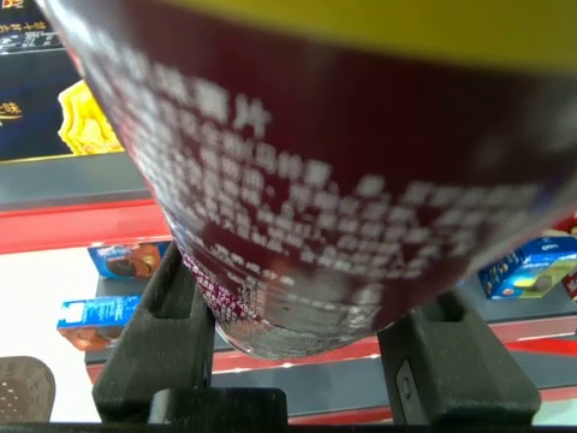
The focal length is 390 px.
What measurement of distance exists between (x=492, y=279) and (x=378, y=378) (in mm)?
458

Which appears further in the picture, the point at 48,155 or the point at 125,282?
the point at 125,282

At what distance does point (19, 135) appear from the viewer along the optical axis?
1.040ft

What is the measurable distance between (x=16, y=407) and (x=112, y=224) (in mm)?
168

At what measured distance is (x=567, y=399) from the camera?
1099mm

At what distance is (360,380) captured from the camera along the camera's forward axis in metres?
1.028

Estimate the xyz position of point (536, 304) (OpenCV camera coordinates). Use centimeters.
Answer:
(43.8, 15.7, 72.4)

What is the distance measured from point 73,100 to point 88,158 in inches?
2.32

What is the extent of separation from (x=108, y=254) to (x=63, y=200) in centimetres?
38.8

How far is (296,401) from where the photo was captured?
0.966 metres

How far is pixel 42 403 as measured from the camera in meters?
0.272

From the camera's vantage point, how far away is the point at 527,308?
28.36 inches

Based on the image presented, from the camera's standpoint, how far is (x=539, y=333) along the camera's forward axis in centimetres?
73.6

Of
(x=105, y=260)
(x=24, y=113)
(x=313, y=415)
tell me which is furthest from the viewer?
(x=313, y=415)

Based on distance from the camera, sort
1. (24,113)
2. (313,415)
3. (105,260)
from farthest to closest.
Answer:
1. (313,415)
2. (105,260)
3. (24,113)

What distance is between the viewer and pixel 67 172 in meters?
0.332

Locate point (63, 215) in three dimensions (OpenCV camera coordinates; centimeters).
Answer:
(-18.9, 0.0, 31.4)

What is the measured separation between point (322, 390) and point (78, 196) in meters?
0.875

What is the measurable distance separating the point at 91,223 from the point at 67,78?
11.6 cm

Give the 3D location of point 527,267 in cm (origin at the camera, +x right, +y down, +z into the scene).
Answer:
(37.9, 8.2, 65.2)

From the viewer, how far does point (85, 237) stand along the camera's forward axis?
32.6 centimetres

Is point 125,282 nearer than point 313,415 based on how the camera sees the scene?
Yes

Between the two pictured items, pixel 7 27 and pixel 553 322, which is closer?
pixel 7 27
